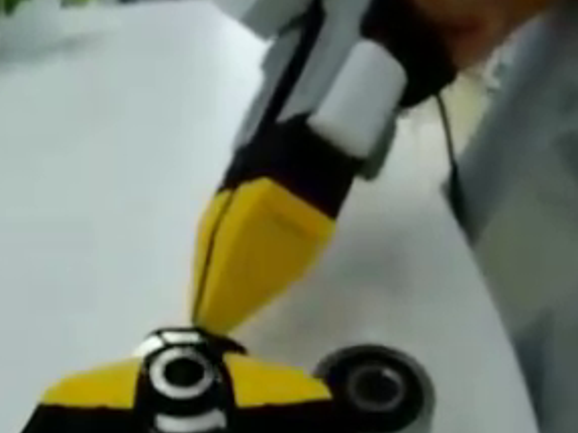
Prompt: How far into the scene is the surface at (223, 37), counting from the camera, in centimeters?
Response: approx. 78.3 cm

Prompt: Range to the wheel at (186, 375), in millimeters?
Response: approx. 125 mm

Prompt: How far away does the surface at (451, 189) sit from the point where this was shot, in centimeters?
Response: approx. 28.2 cm

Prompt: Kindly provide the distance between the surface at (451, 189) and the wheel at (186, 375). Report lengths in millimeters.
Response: approx. 221 mm

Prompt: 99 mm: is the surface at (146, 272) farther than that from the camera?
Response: yes

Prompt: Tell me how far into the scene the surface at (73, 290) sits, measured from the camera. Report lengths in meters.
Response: approx. 0.173 m

